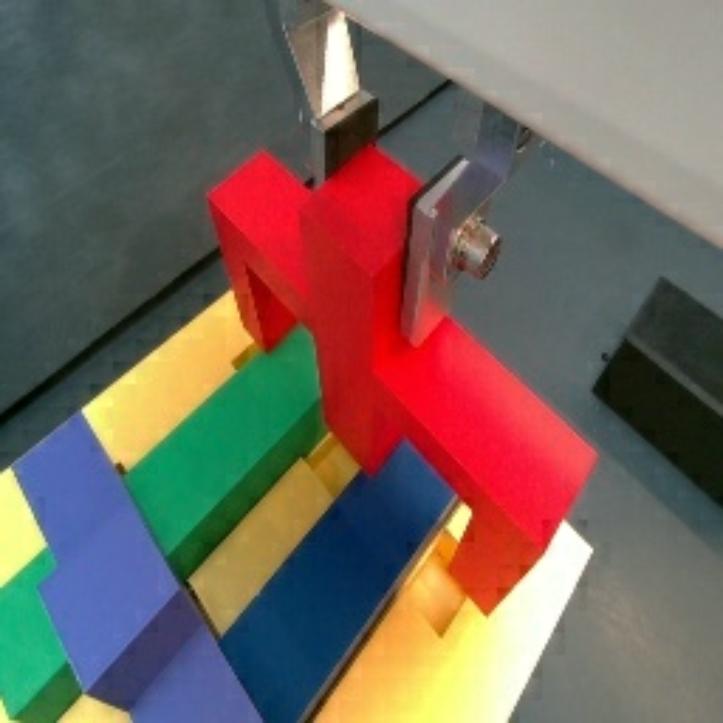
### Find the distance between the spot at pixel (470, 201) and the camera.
Estimated at 4.3 in.

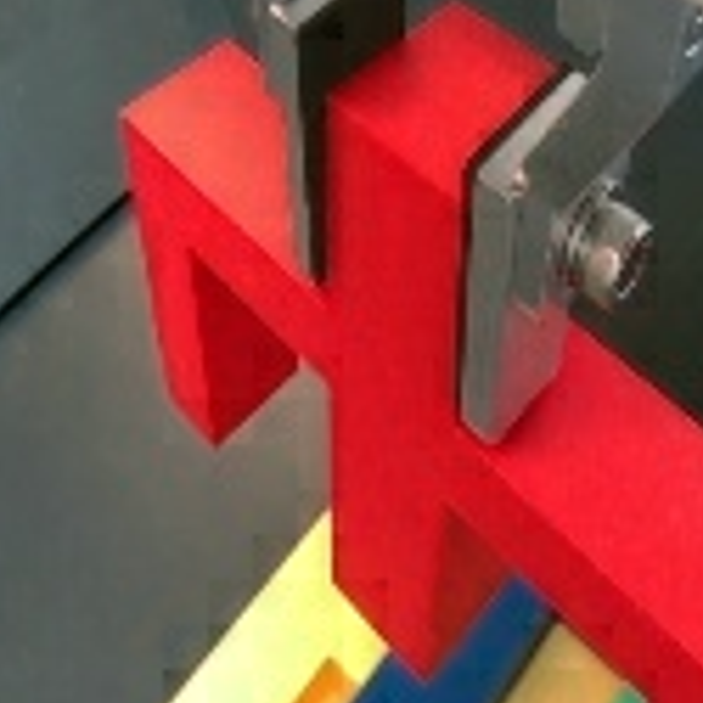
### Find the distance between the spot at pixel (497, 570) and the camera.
Estimated at 7.5 in.

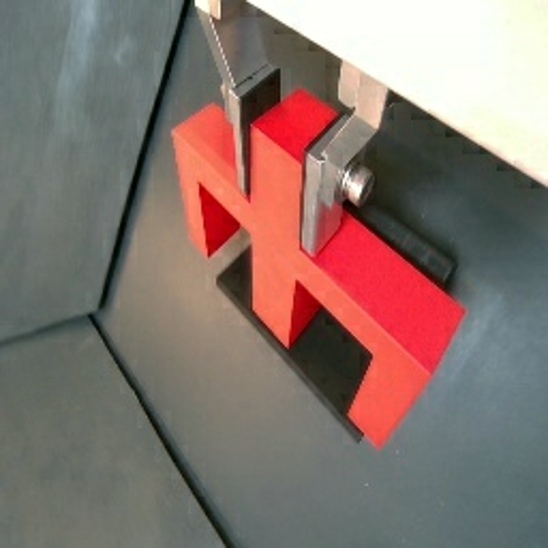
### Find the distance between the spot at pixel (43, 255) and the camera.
Estimated at 13.2 in.

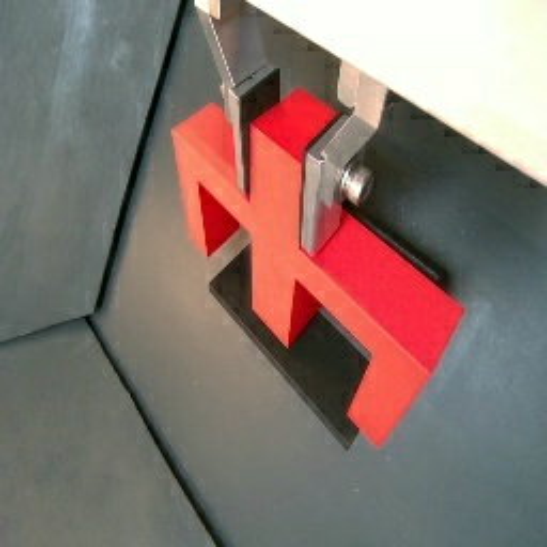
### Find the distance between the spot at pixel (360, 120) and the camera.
Estimated at 4.3 in.

